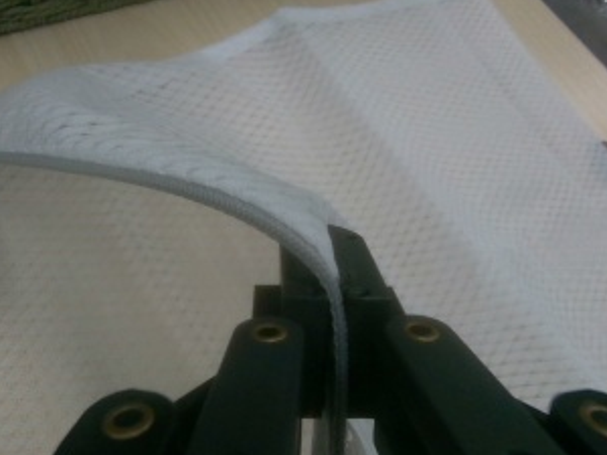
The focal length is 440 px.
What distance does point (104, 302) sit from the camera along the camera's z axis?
188 mm

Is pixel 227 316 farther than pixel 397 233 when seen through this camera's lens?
No

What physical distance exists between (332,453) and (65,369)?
0.461 ft

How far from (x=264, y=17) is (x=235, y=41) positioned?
32 mm

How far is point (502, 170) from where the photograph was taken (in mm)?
294

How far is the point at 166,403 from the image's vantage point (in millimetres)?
58

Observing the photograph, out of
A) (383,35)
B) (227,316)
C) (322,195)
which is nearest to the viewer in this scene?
(227,316)

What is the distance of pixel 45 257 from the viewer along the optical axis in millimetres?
188

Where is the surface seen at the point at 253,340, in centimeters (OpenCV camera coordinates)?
(-0.8, 1.8, 6.9)

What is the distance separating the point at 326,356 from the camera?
0.266 ft

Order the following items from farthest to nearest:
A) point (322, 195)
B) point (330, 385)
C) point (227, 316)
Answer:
point (322, 195)
point (227, 316)
point (330, 385)

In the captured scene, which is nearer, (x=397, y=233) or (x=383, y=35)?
(x=397, y=233)

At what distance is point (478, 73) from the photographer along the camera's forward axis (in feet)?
1.07

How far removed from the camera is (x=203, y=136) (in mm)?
237

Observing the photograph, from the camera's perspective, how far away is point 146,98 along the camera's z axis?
0.24 m

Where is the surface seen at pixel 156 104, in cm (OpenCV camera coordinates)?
(-8.0, -6.8, 23.6)

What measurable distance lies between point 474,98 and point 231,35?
0.564 feet

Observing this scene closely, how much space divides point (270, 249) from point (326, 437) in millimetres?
145

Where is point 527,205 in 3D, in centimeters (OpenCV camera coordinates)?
(14.2, -1.4, 28.8)

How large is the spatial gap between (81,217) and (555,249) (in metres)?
0.27

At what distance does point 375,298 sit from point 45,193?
0.18 meters

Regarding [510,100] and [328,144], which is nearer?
[328,144]

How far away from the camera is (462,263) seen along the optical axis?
25.3cm
